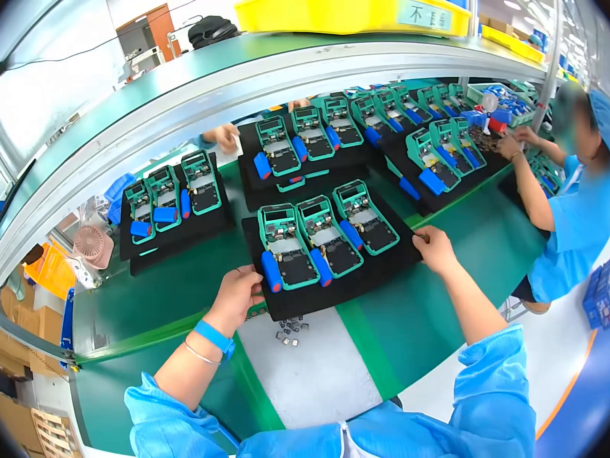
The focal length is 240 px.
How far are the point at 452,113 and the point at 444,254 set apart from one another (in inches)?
27.66

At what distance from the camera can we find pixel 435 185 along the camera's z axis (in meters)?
0.498

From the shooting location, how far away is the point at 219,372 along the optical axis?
14.99 inches

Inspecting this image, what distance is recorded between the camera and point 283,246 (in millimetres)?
460

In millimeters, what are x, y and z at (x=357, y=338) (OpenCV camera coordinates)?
(96, 202, 394)

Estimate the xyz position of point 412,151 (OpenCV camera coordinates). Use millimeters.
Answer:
(272, -193, 526)

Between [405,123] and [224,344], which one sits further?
[405,123]

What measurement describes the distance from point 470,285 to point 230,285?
0.401 m

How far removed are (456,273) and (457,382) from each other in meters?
0.191

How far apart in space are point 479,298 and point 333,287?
27.0cm

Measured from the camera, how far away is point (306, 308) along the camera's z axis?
398 millimetres

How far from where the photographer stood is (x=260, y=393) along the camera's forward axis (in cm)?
34.8

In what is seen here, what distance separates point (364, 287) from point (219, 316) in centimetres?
26.6

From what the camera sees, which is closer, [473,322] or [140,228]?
[473,322]

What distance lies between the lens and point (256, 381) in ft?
1.192

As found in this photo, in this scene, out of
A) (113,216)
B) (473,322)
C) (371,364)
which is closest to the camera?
(473,322)

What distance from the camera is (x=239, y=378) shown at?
0.371 meters

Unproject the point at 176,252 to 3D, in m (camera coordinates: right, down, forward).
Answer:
(-0.306, 0.057, 0.498)

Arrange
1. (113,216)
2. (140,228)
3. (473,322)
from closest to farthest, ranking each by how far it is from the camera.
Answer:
(473,322)
(140,228)
(113,216)

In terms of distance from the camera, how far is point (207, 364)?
10.83 inches

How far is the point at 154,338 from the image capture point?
0.394 metres

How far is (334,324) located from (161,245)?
0.442 meters

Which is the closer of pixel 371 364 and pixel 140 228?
pixel 371 364
